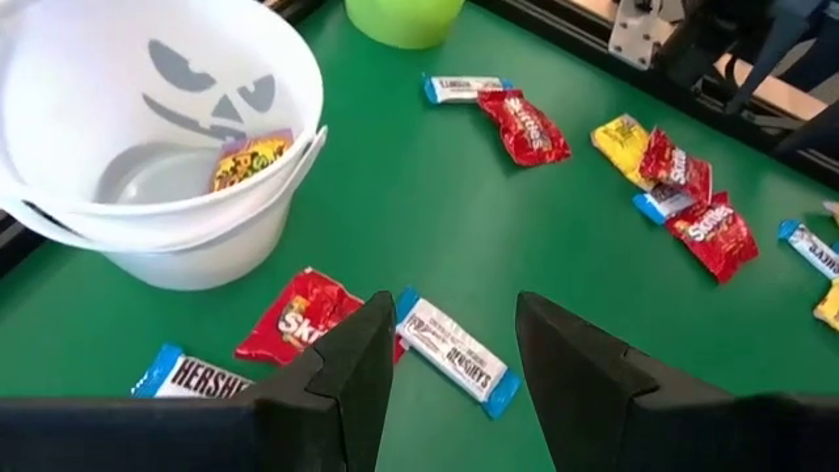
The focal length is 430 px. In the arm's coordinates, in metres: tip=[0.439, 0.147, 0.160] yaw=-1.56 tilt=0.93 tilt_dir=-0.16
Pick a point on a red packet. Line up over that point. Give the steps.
Red packet: at (304, 319)
Spot straight below the gripper: (380, 421)
Error right in the picture ≈ -0.050 m
Error up in the picture ≈ 0.055 m
Picture right, in the arm's axes = (cos(yaw), sin(yaw)) = (cos(-1.56), sin(-1.56)) = (0.011, -1.000)
Picture up, in the arm's axes = (-sin(yaw), cos(yaw)) = (1.000, 0.011)
Move = error right · picture right + error up · picture up = -0.050 · (0.011, -1.000) + 0.055 · (1.000, 0.011) = (0.054, 0.051) m
Target = tip + move = (0.439, 0.147) + (0.054, 0.051) = (0.493, 0.198) m
Length of the move = √(0.054² + 0.051²) = 0.074 m
Lined up to begin with (within 0.02 m)? 0.074 ≥ 0.02, so no
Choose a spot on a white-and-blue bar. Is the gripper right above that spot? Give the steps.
White-and-blue bar: at (452, 350)
Spot straight below the gripper: (380, 421)
Error right in the picture ≈ 0.042 m
Error up in the picture ≈ 0.043 m
Picture right, in the arm's axes = (cos(yaw), sin(yaw)) = (cos(-1.56), sin(-1.56)) = (0.011, -1.000)
Picture up, in the arm's axes = (-sin(yaw), cos(yaw)) = (1.000, 0.011)
Move = error right · picture right + error up · picture up = 0.042 · (0.011, -1.000) + 0.043 · (1.000, 0.011) = (0.043, -0.042) m
Target = tip + move = (0.439, 0.147) + (0.043, -0.042) = (0.482, 0.105) m
Length of the move = √(0.043² + (-0.042)²) = 0.060 m
Lined up (within 0.02 m)? 0.060 ≥ 0.02, so no
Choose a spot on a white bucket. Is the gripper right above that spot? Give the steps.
White bucket: at (159, 157)
Spot straight below the gripper: (380, 421)
Error right in the picture ≈ -0.162 m
Error up in the picture ≈ 0.159 m
Picture right, in the arm's axes = (cos(yaw), sin(yaw)) = (cos(-1.56), sin(-1.56)) = (0.011, -1.000)
Picture up, in the arm's axes = (-sin(yaw), cos(yaw)) = (1.000, 0.011)
Move = error right · picture right + error up · picture up = -0.162 · (0.011, -1.000) + 0.159 · (1.000, 0.011) = (0.157, 0.164) m
Target = tip + move = (0.439, 0.147) + (0.157, 0.164) = (0.596, 0.311) m
Length of the move = √(0.157² + 0.164²) = 0.227 m
Lined up (within 0.02 m)? 0.227 ≥ 0.02, so no
